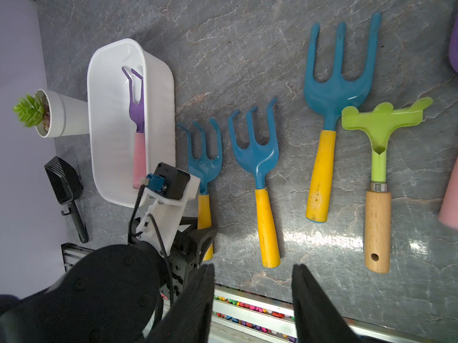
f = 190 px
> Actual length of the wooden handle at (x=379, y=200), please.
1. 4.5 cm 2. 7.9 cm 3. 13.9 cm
2
